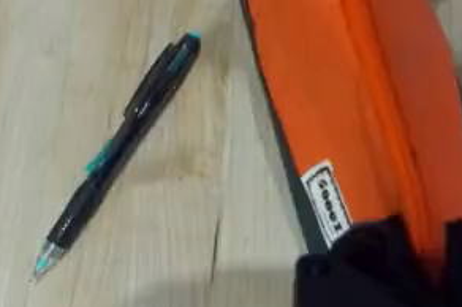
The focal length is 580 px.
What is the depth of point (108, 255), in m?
0.28
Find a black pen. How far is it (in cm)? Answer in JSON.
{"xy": [119, 154], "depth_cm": 29.4}
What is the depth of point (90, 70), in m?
0.31
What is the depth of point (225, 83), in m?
0.30
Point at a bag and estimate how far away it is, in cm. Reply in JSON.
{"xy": [353, 43], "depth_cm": 19.5}
